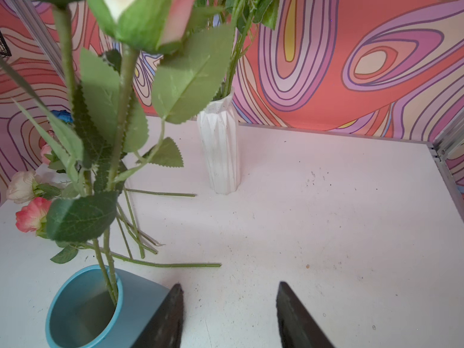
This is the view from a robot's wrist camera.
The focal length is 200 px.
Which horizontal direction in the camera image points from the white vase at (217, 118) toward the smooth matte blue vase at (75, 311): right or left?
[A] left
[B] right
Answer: A
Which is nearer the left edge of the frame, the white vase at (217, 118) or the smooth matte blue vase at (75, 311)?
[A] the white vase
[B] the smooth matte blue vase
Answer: B
